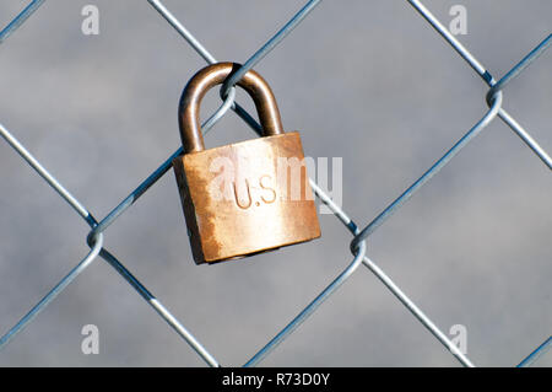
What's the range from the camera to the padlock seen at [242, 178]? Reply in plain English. In camera coordinates, the padlock seen at [242, 178] has a depth of 35.4cm.
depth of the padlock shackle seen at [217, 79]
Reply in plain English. The padlock shackle seen at [217, 79] lies at roughly 35.3cm from the camera.
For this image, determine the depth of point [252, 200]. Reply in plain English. The distance between the camera and point [252, 200] comes out to 35.7cm.
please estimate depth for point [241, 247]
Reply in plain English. The depth at point [241, 247] is 35.5cm.
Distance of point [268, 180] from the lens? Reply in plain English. From the viewpoint of this photo, point [268, 180] is 35.8cm away.
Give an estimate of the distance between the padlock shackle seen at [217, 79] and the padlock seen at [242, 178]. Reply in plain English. The estimated distance from the padlock seen at [242, 178] to the padlock shackle seen at [217, 79] is 3.2cm.
